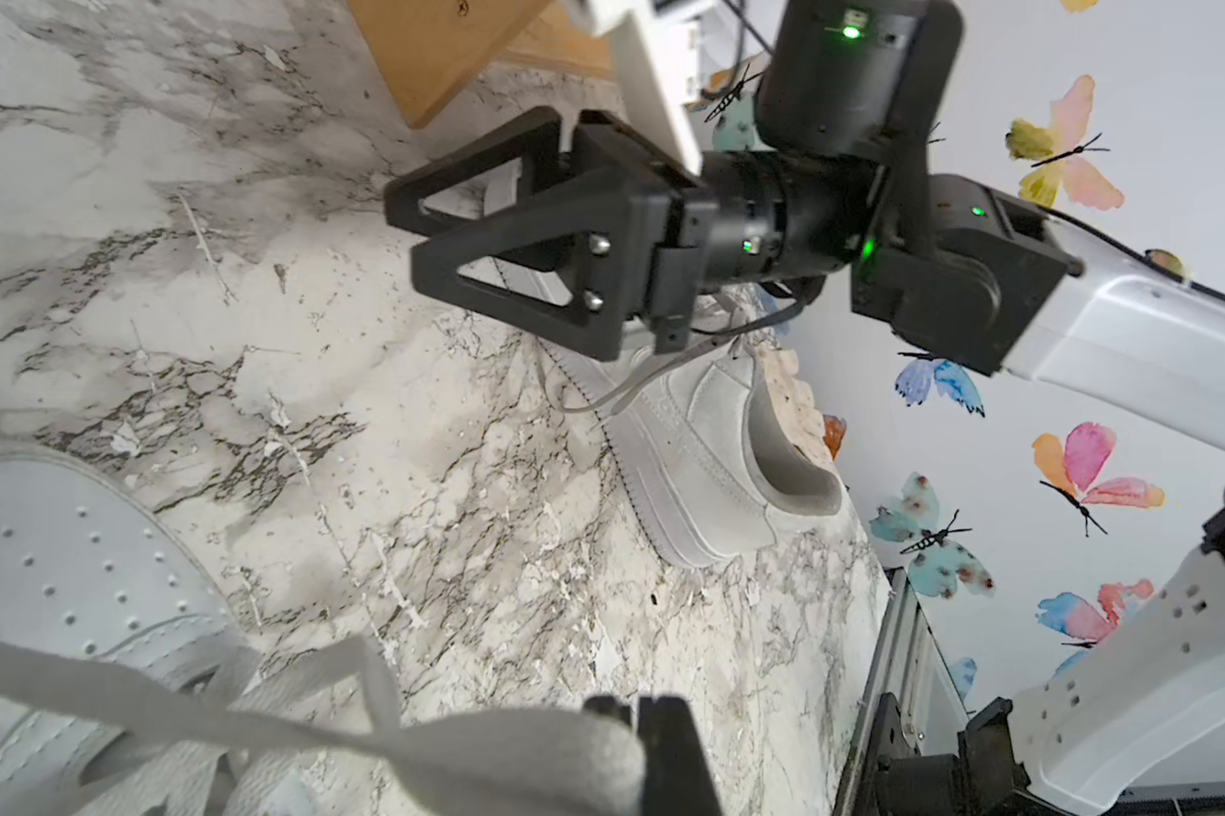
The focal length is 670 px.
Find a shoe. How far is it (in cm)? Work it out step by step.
Pixel: (720, 482)
Opposite edges: (620, 470), (770, 389)
Size in the image = sqrt((770 - 620)^2 + (470 - 389)^2) = 170 px
Actual size ≈ 10.9 cm
Distance = focal length * actual size / size in the image = 670 * 10.9 / 170 = 43.0 cm
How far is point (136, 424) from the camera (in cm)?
23.6
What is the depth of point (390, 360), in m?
0.333
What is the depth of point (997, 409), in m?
0.748
